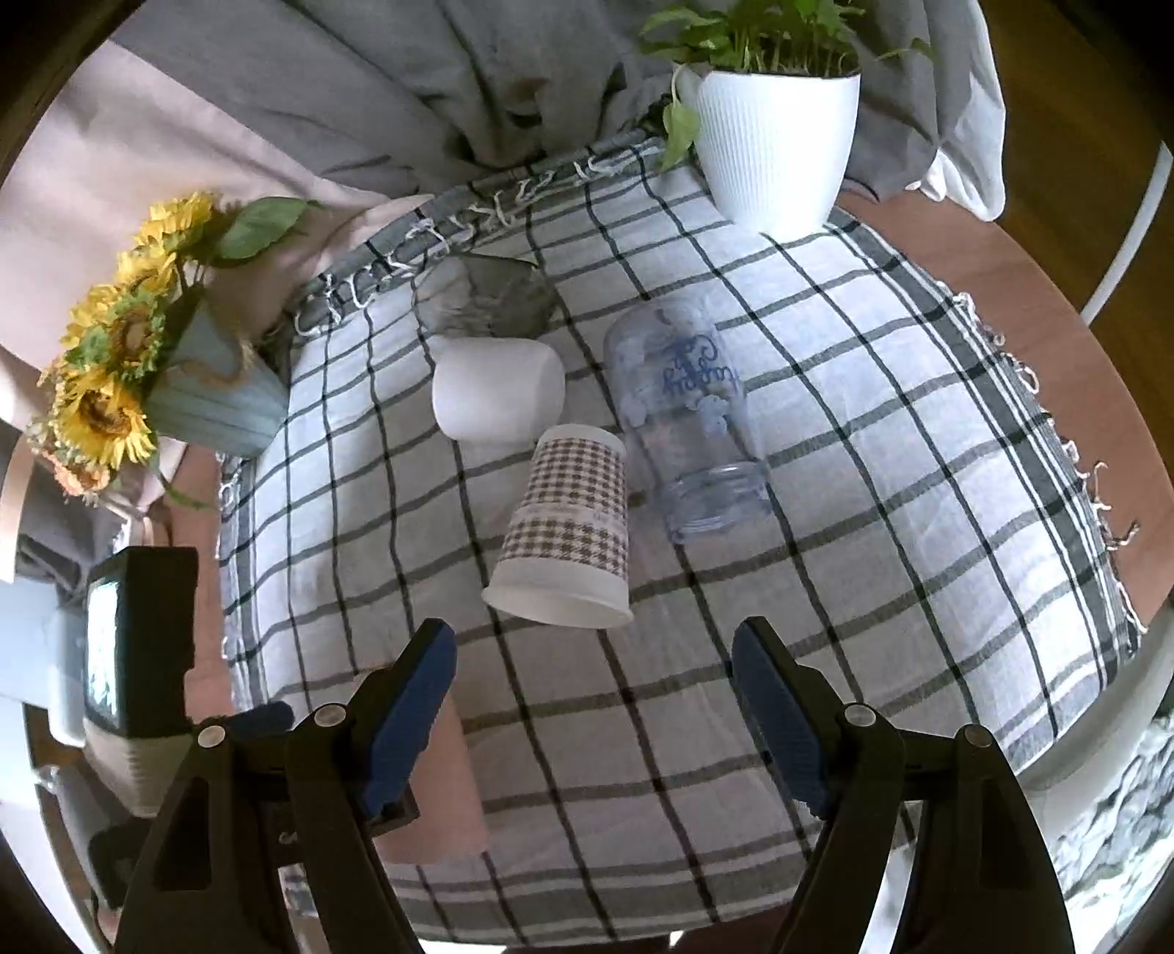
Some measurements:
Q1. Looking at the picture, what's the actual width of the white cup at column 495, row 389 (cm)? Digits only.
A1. 8.0

